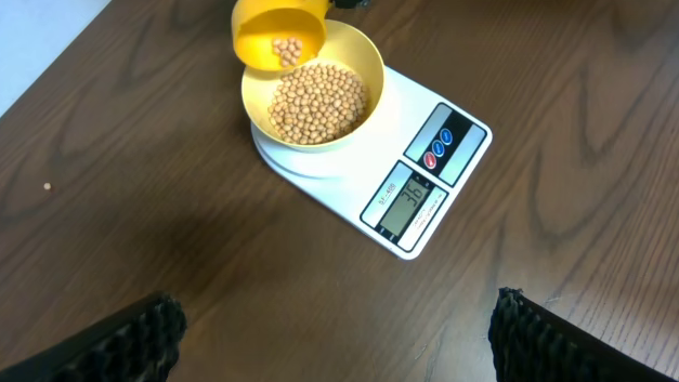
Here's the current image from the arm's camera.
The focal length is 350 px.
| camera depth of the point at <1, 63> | 15.2 inches. |
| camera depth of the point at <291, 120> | 12.5 inches. |
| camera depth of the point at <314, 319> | 12.2 inches. |
